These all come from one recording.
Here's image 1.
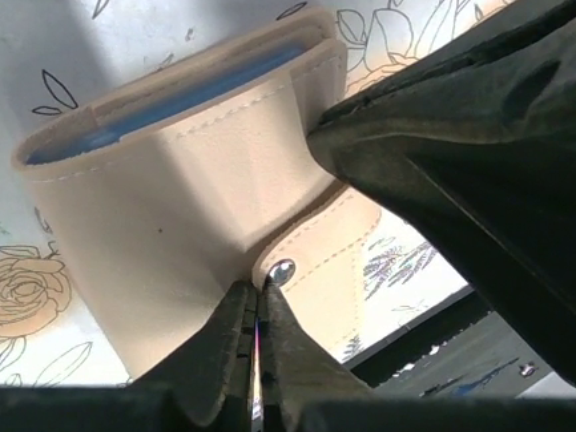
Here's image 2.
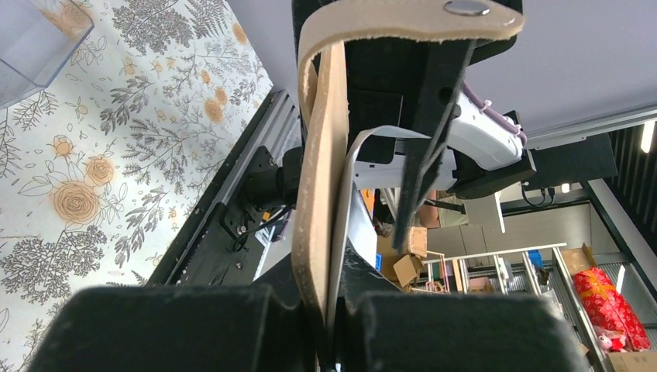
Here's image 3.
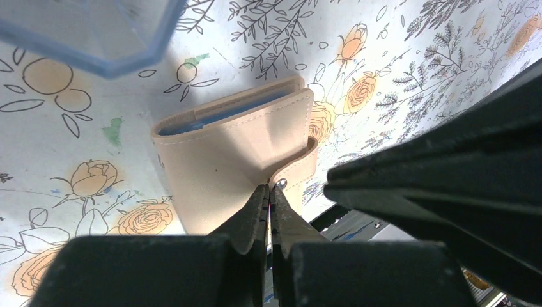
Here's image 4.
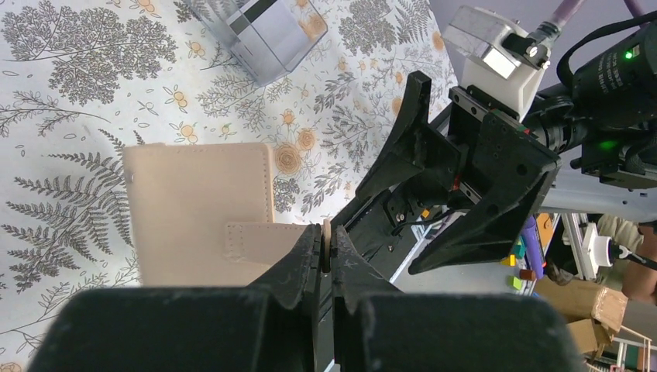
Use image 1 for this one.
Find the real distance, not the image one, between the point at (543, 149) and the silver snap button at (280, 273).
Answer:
7.8 cm.
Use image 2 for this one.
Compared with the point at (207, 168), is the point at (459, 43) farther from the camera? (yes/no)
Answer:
No.
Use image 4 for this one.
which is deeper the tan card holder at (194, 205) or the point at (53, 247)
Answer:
The point at (53, 247).
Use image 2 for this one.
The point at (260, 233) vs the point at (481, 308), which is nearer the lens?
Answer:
The point at (481, 308).
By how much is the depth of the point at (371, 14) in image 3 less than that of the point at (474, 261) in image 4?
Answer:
11.8 cm.
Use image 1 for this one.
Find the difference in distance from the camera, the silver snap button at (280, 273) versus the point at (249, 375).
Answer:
5.4 cm.
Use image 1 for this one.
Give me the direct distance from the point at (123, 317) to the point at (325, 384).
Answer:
6.6 cm.
